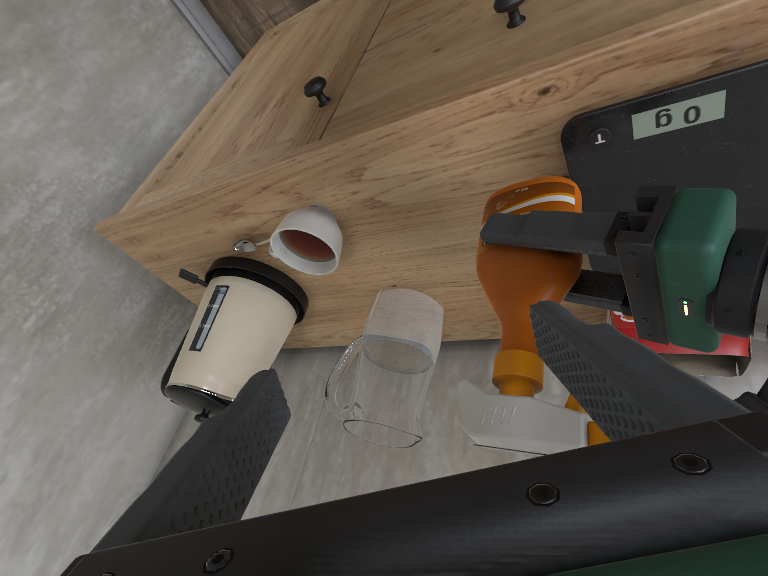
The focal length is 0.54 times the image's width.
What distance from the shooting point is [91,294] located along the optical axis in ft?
2.858

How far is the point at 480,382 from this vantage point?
0.696m

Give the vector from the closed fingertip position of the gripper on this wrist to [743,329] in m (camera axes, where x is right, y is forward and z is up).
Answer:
(0.190, 0.052, 0.009)

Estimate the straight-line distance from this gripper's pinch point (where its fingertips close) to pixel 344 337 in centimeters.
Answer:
65.9

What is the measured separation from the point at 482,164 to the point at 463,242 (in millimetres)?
122

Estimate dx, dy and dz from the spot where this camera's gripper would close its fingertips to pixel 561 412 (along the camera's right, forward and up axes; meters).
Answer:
(0.094, 0.064, -0.040)

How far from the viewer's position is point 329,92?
1.957ft

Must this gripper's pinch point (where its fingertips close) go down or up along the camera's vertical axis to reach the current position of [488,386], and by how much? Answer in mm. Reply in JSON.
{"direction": "down", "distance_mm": 127}

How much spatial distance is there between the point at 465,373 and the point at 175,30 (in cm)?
113.6

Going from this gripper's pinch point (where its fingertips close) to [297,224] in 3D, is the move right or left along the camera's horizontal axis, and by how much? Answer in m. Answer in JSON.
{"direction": "left", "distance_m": 0.110}

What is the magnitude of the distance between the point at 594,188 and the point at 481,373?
384 mm

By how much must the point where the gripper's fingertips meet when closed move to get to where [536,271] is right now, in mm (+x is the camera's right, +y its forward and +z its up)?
(102, 126, 44)

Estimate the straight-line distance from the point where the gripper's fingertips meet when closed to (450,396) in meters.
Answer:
0.554

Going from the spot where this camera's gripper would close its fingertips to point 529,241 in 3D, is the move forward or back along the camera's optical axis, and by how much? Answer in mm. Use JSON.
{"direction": "forward", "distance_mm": 126}

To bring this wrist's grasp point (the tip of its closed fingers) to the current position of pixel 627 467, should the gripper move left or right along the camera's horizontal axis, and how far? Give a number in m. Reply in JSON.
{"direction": "right", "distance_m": 0.026}

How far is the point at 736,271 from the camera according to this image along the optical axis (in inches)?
8.98

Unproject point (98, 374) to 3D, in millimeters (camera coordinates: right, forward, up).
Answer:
(-584, 866, -177)

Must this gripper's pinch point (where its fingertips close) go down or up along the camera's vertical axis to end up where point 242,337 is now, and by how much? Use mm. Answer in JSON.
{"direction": "down", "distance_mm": 42}

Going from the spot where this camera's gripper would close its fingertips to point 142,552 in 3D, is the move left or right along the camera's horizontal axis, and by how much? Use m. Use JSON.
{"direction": "left", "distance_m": 0.051}

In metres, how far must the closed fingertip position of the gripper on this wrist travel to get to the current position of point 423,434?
0.549
